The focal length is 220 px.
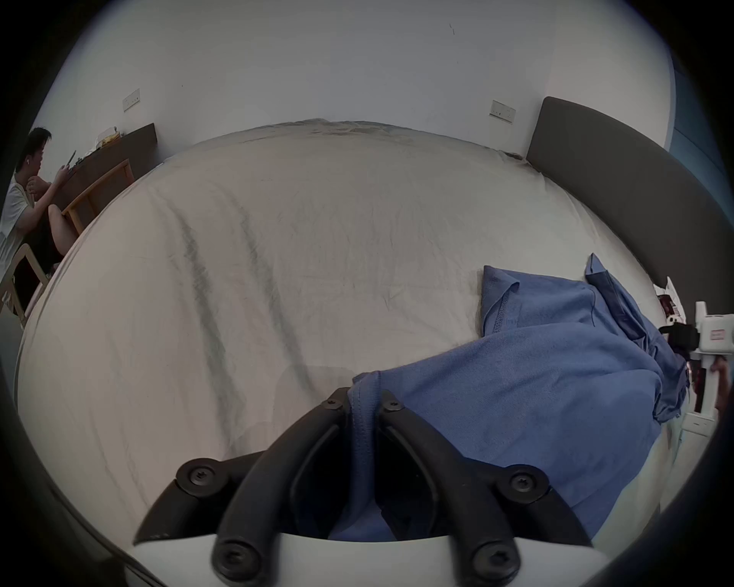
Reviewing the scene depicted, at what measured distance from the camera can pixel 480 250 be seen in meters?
0.22

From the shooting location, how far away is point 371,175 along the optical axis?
333mm

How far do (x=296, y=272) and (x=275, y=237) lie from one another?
0.06 metres

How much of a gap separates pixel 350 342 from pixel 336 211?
6.58 inches

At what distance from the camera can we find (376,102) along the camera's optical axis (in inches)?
31.08

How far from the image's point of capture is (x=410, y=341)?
14.1 cm

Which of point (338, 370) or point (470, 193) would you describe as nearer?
point (338, 370)

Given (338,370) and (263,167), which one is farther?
(263,167)

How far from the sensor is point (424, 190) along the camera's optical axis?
313 millimetres

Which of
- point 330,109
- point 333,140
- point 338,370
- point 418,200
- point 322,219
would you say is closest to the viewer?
point 338,370

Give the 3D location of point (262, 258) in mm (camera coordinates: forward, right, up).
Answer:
(180, -94, 32)

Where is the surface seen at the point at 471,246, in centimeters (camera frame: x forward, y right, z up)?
(22.2, 11.7, 5.4)

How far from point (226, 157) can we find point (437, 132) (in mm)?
1015

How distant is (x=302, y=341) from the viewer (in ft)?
0.44

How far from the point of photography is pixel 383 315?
0.15m

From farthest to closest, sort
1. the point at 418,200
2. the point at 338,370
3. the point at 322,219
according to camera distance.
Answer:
the point at 418,200
the point at 322,219
the point at 338,370

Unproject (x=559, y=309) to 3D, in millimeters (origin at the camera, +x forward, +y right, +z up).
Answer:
(182, 216, -17)

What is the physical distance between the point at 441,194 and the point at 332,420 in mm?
338

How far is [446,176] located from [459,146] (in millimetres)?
539

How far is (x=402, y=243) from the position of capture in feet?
0.69

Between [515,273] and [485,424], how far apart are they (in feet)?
0.50

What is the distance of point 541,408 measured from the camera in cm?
12.7

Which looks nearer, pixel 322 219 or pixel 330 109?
pixel 322 219
